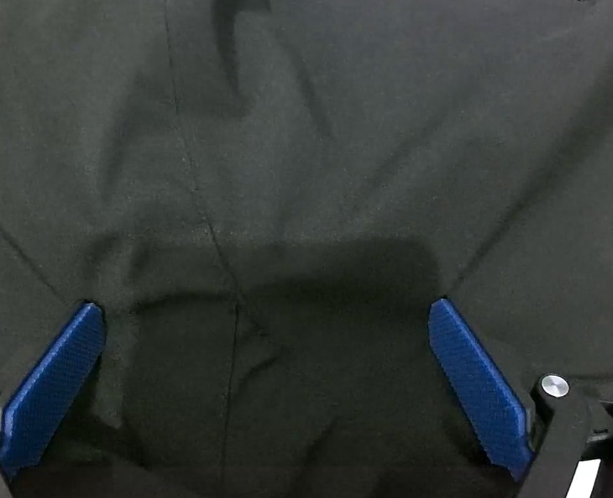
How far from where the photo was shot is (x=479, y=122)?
0.136 metres

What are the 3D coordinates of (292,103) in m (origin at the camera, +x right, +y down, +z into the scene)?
(-0.004, -0.047, 0.124)

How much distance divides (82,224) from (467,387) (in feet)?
0.375

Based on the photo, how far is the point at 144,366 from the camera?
108 mm

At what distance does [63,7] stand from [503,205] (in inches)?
6.90

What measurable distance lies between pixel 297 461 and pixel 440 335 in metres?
0.056

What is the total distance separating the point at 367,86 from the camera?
0.442 feet

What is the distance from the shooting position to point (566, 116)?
14.0 centimetres

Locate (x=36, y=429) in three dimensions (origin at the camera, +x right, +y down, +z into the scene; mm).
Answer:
(-56, 42, 67)

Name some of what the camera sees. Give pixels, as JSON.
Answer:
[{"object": "black jacket", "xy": [270, 98]}]

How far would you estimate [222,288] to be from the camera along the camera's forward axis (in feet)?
0.378

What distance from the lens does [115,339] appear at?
0.108 m

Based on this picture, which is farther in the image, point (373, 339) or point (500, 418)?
point (373, 339)

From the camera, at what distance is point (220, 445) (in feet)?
0.353

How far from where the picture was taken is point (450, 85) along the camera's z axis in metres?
0.139

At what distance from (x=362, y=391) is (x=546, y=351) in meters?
0.071

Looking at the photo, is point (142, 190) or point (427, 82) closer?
point (142, 190)

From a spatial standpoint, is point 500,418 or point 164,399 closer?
point 500,418
